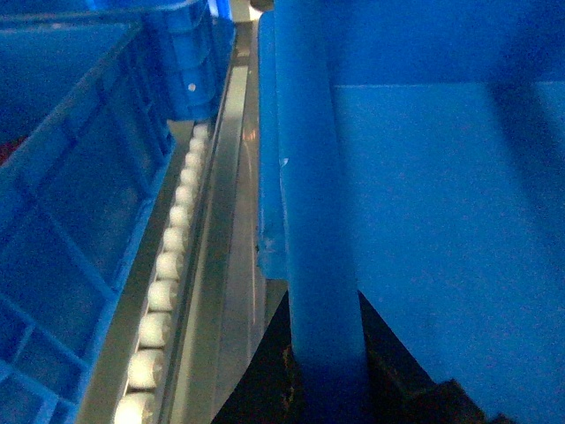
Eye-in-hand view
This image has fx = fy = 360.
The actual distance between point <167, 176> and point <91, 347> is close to 26 cm.
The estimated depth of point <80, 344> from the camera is 28 cm.
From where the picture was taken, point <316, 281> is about 8 cm away.
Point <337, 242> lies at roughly 8 cm from the camera.
